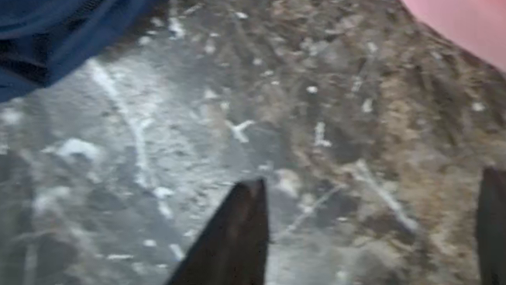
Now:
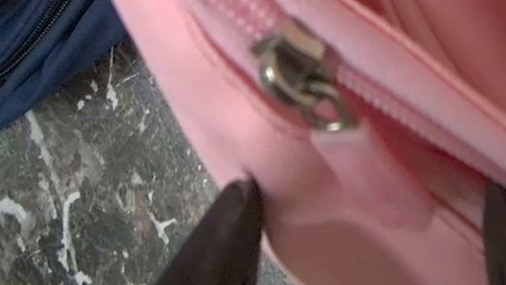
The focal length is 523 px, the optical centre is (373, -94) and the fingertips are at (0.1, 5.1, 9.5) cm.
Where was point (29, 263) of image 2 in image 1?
[105, 192]
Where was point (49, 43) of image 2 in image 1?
out of view
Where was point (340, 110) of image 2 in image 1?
out of view
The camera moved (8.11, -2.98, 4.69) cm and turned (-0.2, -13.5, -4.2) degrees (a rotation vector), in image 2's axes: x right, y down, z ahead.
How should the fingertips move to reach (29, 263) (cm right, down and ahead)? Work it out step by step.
Match in image 1: (105, 192)
Lens distortion: small
With the camera's turn undone = (105, 192) rotated by (0.2, 13.5, 4.2) degrees = (229, 150)
Disparity in x = 229 - 29 = 200 px
Pixels from centre = 229 - 373 = -144 px
Depth = (focal length * move right - pixels from centre * move ahead) / disparity = (523 * 8.11 - (-144) * 4.69) / 200 = (4241.53 - (-675.36)) / 200 = 4916.89 / 200 = 24.6 cm
Right of the camera: about -16.2 cm
Down from the camera: about 15.7 cm
From the fingertips = (right, down, depth) - fingertips = (-16.2, 15.7, 24.6) - (0.1, 5.1, 9.5) = (-16.3, 10.6, 15.1) cm
Is that point where the fingertips would close? no
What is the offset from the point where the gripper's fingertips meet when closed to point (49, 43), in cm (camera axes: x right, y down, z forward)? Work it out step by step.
Match in image 1: out of view, so can't triangulate
Depth by eye: about 21.5 cm
Right of the camera: about -13.4 cm
Down from the camera: about 5.3 cm
From the fingertips = (right, down, depth) - fingertips = (-13.4, 5.3, 21.5) - (0.1, 5.1, 9.5) = (-13.5, 0.2, 12.0) cm
Is that point where the fingertips would close? no
